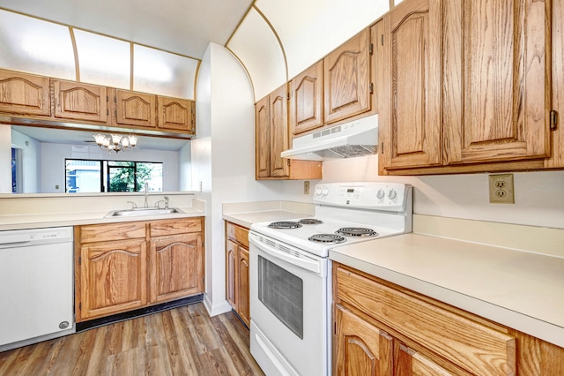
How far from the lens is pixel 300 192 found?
2.37 metres

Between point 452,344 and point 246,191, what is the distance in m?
2.05

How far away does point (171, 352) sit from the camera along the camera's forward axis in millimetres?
1780

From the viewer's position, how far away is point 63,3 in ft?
6.17

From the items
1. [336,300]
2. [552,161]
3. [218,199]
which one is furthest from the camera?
[218,199]

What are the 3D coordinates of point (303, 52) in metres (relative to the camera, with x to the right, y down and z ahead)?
(0.16, -1.01, 1.84)

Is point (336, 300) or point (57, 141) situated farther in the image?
point (57, 141)

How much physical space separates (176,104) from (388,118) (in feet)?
7.62

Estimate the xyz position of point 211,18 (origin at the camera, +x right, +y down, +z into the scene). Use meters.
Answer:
(-0.59, -1.40, 2.04)

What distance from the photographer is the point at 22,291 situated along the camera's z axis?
1823 mm

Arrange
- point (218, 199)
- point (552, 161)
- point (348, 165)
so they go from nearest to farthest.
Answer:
point (552, 161)
point (348, 165)
point (218, 199)

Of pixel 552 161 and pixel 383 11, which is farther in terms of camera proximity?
pixel 383 11

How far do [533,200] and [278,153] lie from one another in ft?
5.14

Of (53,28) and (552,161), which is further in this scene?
(53,28)

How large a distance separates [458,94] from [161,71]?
2741mm

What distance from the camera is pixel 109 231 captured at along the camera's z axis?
2.10m

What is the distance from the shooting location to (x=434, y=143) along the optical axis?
1029mm

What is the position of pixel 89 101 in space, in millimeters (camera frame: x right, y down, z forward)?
(-1809, -807, 2311)

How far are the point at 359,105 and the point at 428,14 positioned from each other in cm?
47

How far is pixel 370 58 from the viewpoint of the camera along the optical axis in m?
1.31

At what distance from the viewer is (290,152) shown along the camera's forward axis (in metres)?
1.72

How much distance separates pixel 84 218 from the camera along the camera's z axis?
207 centimetres

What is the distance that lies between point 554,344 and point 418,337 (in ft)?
1.05
